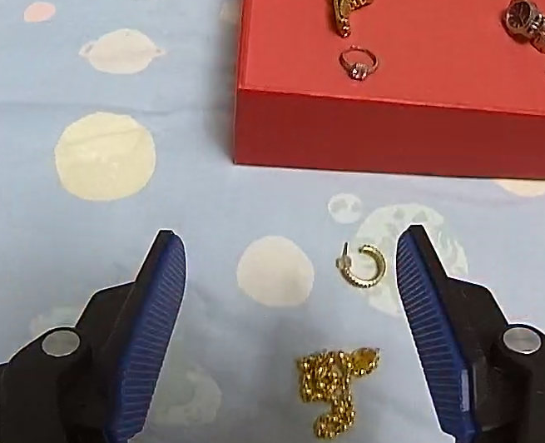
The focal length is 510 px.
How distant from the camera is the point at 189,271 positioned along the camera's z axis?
0.197m

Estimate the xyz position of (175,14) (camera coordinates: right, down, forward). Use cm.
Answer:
(-5.4, -11.0, 26.1)

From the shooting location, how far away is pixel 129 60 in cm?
24.1

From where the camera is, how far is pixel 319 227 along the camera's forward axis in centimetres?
21.1

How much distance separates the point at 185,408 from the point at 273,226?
0.265ft

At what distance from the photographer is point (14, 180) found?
20.4 cm

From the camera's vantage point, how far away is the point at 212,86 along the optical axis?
240mm

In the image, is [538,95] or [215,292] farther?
[538,95]

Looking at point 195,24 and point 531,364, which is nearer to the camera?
point 531,364

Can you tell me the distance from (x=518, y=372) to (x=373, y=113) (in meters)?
0.131

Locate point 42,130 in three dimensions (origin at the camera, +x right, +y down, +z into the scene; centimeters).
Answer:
(-10.5, -3.8, 21.7)

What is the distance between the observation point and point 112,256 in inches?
7.70

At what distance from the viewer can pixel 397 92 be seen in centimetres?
25.1

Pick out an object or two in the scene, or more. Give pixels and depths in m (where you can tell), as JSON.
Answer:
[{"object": "gold chain", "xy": [334, 389]}, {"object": "red tray", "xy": [458, 139], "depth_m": 0.201}, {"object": "hoop earring", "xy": [362, 266]}]

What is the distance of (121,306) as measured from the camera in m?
0.093

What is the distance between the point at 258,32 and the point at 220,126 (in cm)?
6.6

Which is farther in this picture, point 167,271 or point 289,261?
point 289,261
